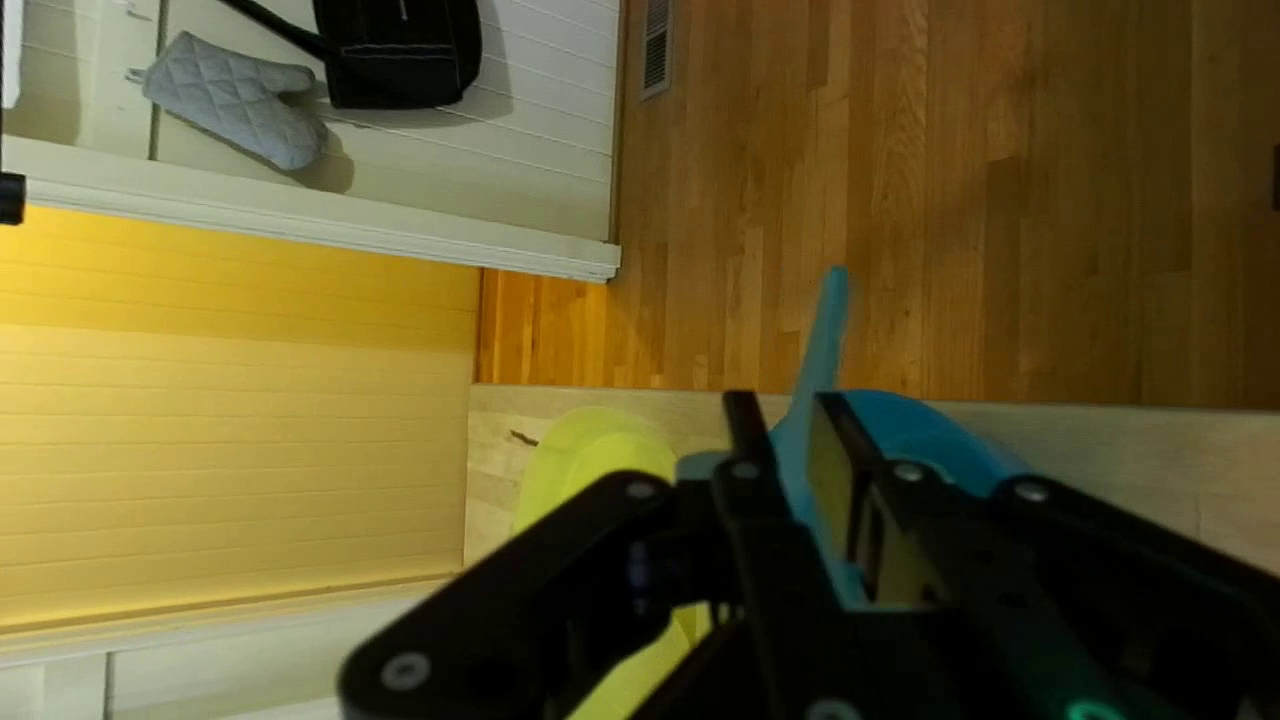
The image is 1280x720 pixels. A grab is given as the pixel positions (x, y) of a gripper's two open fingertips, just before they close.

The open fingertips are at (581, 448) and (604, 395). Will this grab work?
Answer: No

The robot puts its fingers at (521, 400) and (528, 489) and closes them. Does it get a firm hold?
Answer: No

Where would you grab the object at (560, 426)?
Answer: [[582, 376], [590, 477]]

